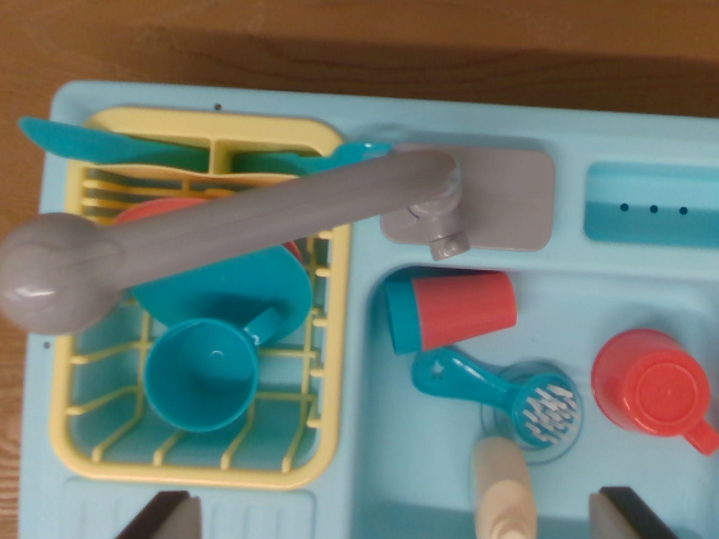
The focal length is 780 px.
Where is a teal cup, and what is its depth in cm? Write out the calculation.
Position in the image: (202, 362)
Endpoints: (208, 319), (224, 426)
Size in pixels = √((224 - 208)² + (426 - 319)²) = 108 px
Actual size ≈ 5.6 cm
Depth = focal length × actual size / size in pixels = 780 × 5.6 / 108 = 40.4 cm
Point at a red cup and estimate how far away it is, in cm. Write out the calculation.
Position in the image: (651, 386)
Endpoints: (593, 364), (709, 402)
Size in pixels = √((709 - 593)² + (402 - 364)²) = 122 px
Actual size ≈ 6.3 cm
Depth = focal length × actual size / size in pixels = 780 × 6.3 / 122 = 40.3 cm
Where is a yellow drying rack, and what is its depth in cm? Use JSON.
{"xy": [97, 196], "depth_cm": 40.4}
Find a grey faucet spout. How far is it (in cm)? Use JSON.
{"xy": [60, 273], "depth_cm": 19.8}
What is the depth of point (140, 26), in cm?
50.2
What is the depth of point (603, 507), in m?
0.14
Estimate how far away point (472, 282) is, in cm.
42.4
